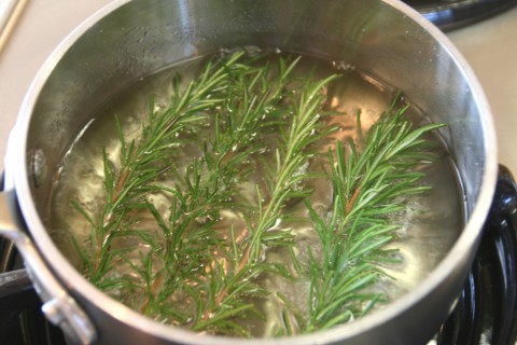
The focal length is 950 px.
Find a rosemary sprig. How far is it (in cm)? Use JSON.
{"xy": [215, 199], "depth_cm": 38.9}
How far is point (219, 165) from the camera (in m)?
0.40
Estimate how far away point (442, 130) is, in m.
0.41
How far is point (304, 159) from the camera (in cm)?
40.4
